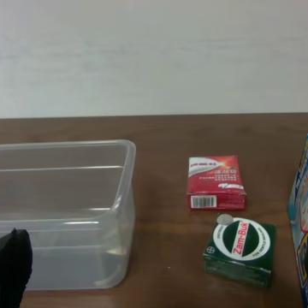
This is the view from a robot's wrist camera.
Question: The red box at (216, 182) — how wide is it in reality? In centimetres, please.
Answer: It's about 7 centimetres across.

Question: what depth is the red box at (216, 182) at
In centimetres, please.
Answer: Somewhere near 34 centimetres.

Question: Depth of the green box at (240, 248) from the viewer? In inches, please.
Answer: Estimated at 10 inches.

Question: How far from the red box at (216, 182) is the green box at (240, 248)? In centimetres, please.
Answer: 9 centimetres

